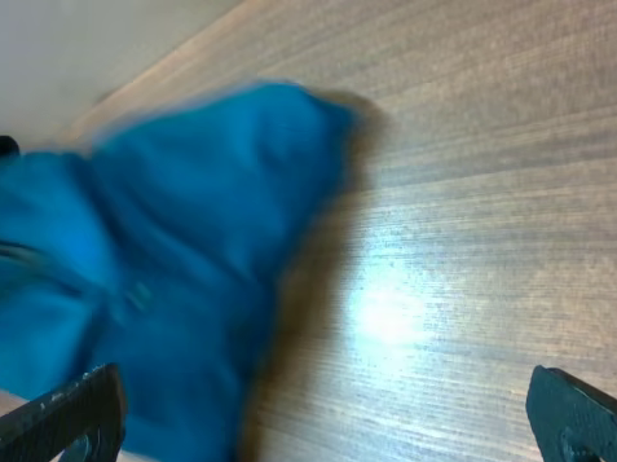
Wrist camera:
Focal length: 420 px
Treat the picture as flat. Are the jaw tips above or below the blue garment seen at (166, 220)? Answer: below
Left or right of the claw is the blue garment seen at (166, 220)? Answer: left
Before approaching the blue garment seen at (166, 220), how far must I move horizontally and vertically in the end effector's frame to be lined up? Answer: left: 11.3 cm, then down: 3.6 cm
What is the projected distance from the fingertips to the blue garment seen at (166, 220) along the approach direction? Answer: 18.0 cm
